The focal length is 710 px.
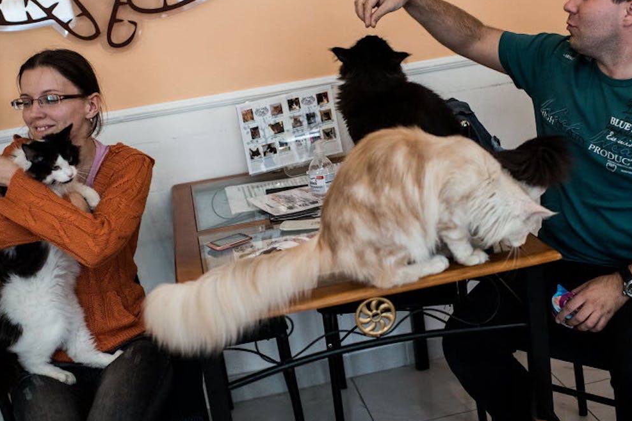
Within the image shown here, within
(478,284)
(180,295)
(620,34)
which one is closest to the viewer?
(180,295)

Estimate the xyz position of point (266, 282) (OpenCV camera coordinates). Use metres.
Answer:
(-0.09, 0.14, 1.37)

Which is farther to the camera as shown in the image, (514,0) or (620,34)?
(514,0)

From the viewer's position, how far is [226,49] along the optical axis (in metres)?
2.39

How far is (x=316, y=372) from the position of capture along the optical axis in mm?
2744

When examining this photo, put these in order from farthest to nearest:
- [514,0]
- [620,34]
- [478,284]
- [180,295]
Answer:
[514,0], [478,284], [620,34], [180,295]

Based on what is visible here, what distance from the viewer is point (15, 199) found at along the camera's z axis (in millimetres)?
1623

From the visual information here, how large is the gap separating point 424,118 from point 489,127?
2.64 ft

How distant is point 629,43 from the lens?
1.69 metres

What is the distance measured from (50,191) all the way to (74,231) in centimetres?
12

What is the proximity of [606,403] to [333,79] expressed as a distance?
1.34 metres

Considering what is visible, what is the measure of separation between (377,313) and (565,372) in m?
1.37

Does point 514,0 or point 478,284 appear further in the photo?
point 514,0

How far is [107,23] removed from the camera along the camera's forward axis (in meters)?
2.32

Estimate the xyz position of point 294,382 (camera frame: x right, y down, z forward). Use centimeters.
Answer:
(-7, 55, 231)

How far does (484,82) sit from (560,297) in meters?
1.07

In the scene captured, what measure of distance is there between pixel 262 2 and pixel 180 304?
135cm

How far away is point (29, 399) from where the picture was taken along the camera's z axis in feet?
5.53

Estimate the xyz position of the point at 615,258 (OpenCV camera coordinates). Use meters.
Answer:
(0.76, 0.12, 1.80)

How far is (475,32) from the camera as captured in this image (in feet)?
6.94

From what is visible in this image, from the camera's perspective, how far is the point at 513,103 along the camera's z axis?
8.55 ft

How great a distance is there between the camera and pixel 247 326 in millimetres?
1418
